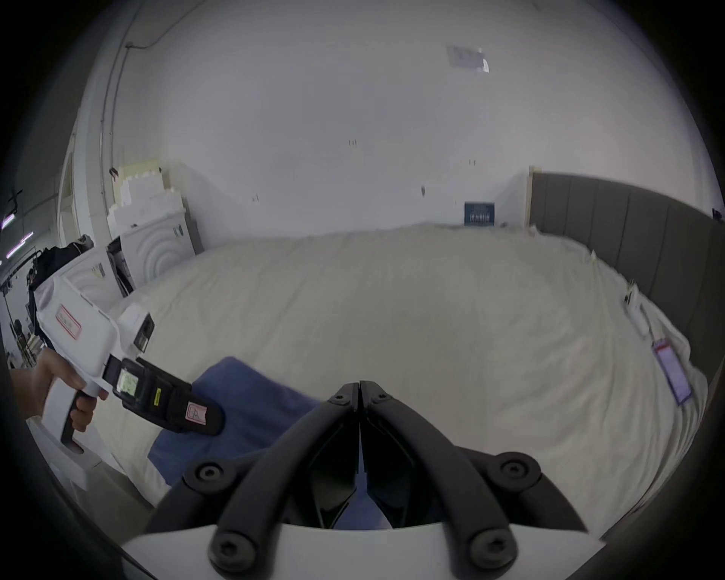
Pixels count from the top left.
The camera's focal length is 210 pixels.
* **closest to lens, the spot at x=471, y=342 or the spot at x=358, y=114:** The spot at x=471, y=342
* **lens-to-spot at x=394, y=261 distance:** 604 millimetres
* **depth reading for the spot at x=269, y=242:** 1073 millimetres
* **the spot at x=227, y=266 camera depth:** 764 millimetres
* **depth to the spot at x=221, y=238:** 1302 millimetres
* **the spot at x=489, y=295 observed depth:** 398 millimetres
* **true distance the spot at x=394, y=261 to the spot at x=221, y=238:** 1339 millimetres
